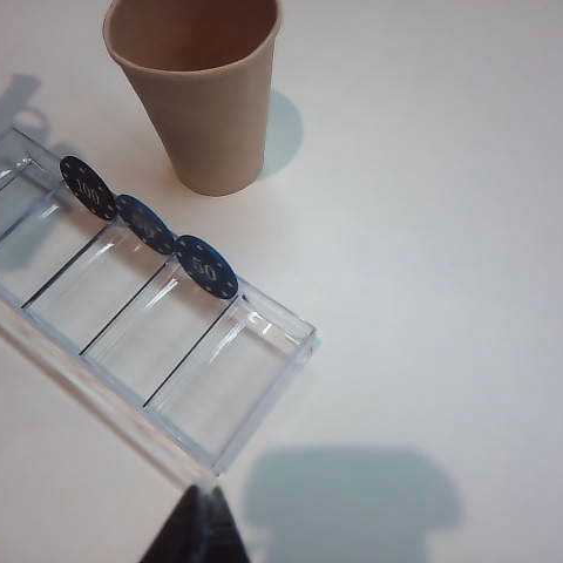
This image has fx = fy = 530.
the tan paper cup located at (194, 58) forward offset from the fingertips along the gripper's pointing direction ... 224 mm
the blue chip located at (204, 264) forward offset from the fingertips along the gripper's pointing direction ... 153 mm
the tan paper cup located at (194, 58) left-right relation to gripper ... left
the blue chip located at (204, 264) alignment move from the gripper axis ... left: 17 mm, down: 42 mm
